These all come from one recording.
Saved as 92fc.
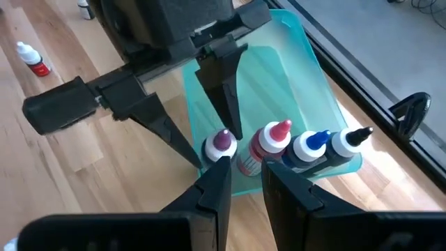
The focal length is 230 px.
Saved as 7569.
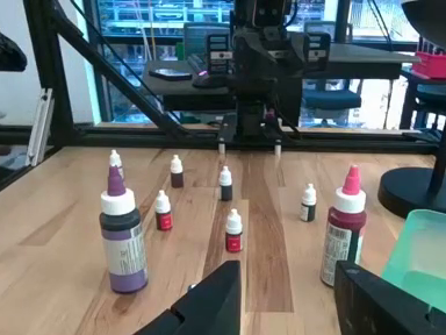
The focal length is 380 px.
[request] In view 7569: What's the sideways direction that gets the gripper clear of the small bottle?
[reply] right
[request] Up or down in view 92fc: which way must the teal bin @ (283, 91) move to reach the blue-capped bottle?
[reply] down
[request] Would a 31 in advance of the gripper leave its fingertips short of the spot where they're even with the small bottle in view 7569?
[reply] No
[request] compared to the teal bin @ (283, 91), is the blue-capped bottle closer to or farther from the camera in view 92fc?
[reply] closer
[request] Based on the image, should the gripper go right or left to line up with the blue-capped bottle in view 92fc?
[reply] right
